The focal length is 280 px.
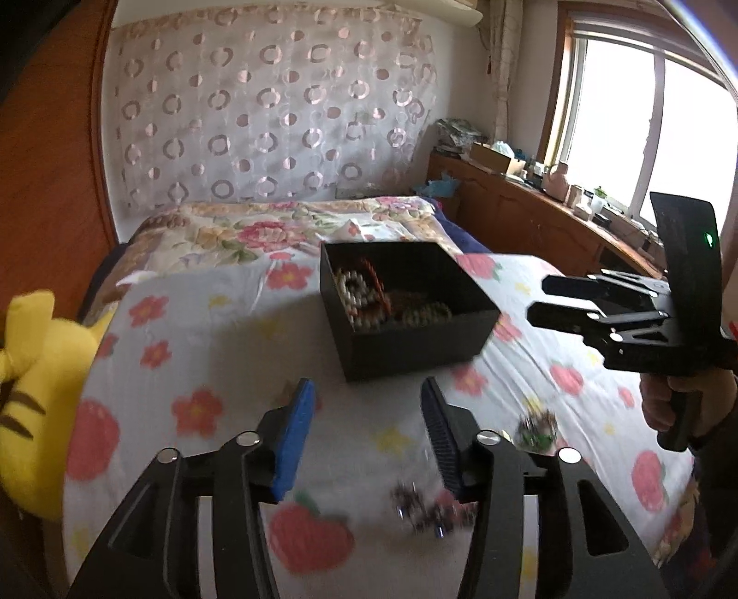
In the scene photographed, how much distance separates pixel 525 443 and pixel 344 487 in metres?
0.142

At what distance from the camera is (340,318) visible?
0.683 ft

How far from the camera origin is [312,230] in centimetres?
103.6

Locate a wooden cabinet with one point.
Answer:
(530, 217)

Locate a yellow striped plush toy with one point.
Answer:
(32, 378)

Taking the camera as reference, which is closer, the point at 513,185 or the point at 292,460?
the point at 292,460

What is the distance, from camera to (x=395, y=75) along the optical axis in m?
1.461

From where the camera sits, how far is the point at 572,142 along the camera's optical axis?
1.310m

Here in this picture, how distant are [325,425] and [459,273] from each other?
0.184m

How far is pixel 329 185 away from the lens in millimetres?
1914

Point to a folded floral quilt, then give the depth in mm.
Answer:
[277, 231], 1007 mm

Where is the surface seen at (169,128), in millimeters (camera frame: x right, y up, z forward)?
(-1269, 1183, 1178)

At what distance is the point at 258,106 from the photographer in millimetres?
1350

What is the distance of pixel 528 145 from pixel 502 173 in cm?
47.7

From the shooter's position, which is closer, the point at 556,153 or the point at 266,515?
the point at 266,515

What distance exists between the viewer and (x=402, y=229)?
3.691 feet

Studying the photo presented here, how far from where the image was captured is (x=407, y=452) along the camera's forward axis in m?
0.175

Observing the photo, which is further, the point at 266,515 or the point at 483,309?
the point at 483,309

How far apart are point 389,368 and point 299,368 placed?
7.2 centimetres

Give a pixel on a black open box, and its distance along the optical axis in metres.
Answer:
(414, 350), 0.207 metres

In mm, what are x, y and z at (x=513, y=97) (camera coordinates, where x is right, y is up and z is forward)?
(1091, 1634, 1471)
